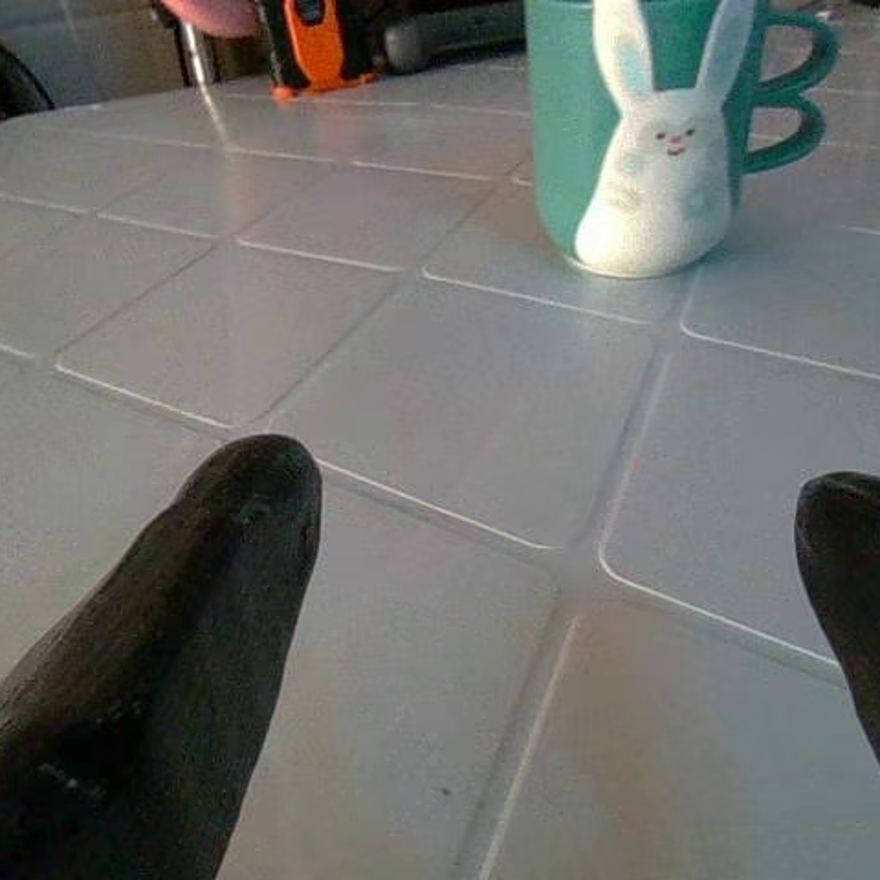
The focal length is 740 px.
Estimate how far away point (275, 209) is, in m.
0.354
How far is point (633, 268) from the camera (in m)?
0.264
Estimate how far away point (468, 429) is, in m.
0.211
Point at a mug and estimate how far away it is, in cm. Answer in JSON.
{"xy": [660, 129], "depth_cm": 22.5}
